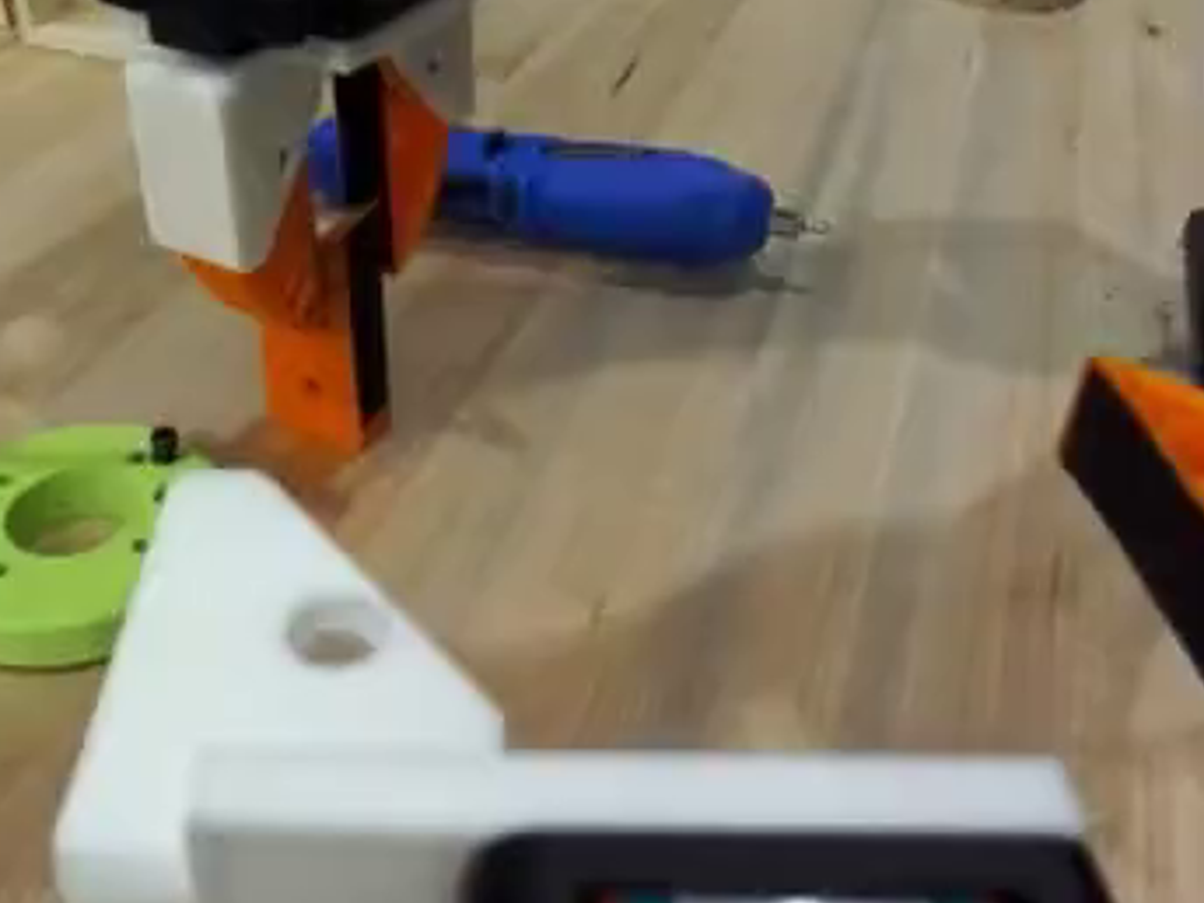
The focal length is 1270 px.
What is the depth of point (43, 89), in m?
0.678
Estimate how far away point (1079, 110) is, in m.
0.664
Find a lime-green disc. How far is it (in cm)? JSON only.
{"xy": [33, 533], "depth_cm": 38.9}
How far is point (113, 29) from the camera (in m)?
0.713
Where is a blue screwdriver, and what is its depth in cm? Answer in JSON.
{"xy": [617, 201], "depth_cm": 51.2}
